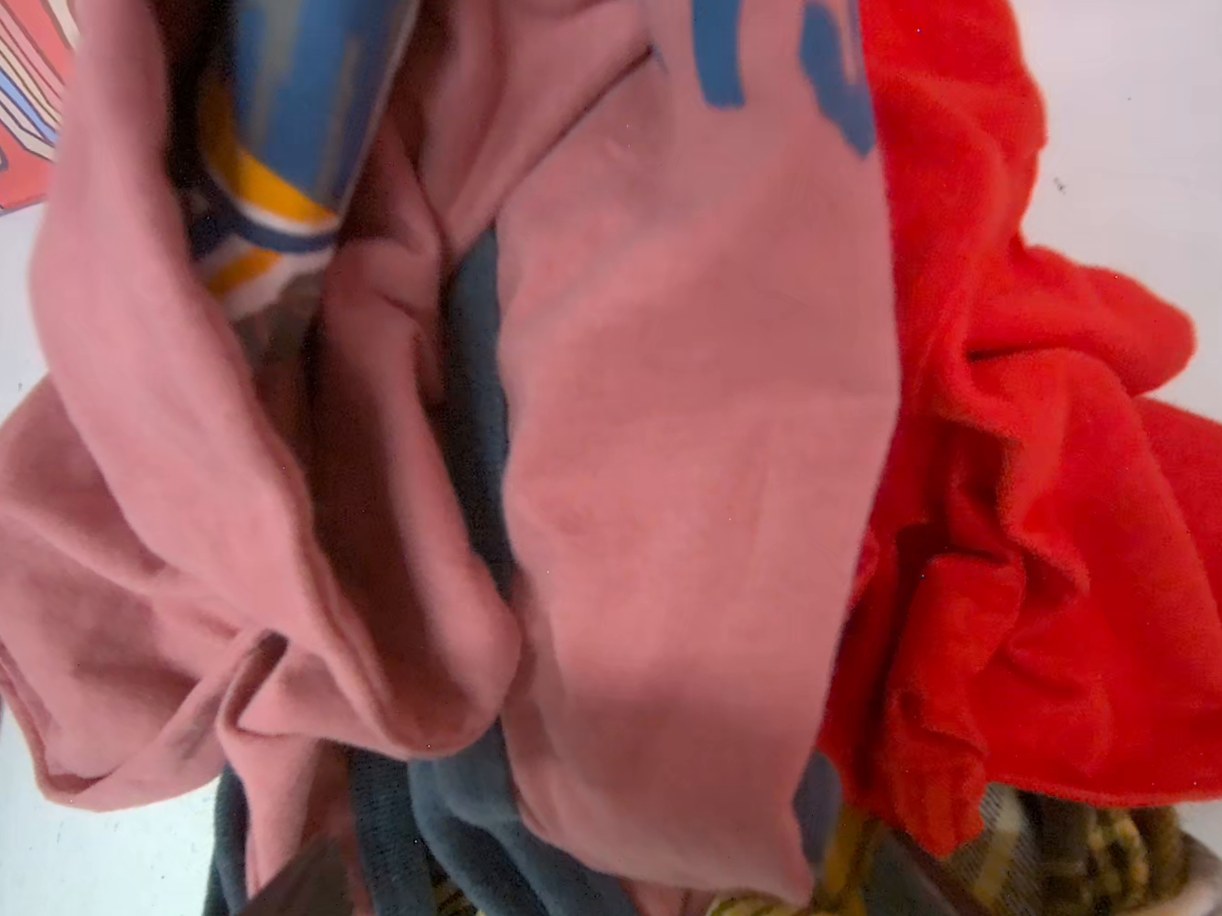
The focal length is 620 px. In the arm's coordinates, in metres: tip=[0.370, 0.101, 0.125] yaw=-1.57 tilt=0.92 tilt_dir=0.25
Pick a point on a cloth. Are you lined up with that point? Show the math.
Cloth: pixel (1137, 621)
Going straight down, the gripper lands at: (607, 861)
Error right in the image ≈ 0.107 m
Error up in the image ≈ 0.042 m
Image right, in the arm's axes = (cos(yaw), sin(yaw)) = (cos(-1.57), sin(-1.57)) = (0.001, -1.000)
Image up, in the arm's axes = (-sin(yaw), cos(yaw)) = (1.000, 0.001)
Move = error right · image right + error up · image up = 0.107 · (0.001, -1.000) + 0.042 · (1.000, 0.001) = (0.042, -0.107) m
Target = tip + move = (0.370, 0.101) + (0.042, -0.107) = (0.412, -0.006) m
Distance to move = √(0.042² + (-0.107)²) = 0.115 m
Lined up (within 0.02 m)? 0.115 ≥ 0.02, so no
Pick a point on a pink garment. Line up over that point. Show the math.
Pink garment: pixel (716, 294)
Going straight down, the gripper lands at: (607, 861)
Error right in the image ≈ 0.028 m
Error up in the image ≈ 0.062 m
Image right, in the arm's axes = (cos(yaw), sin(yaw)) = (cos(-1.57), sin(-1.57)) = (0.001, -1.000)
Image up, in the arm's axes = (-sin(yaw), cos(yaw)) = (1.000, 0.001)
Move = error right · image right + error up · image up = 0.028 · (0.001, -1.000) + 0.062 · (1.000, 0.001) = (0.062, -0.028) m
Target = tip + move = (0.370, 0.101) + (0.062, -0.028) = (0.432, 0.073) m
Distance to move = √(0.062² + (-0.028)²) = 0.068 m
Lined up before moving (within 0.02 m)? 0.068 ≥ 0.02, so no
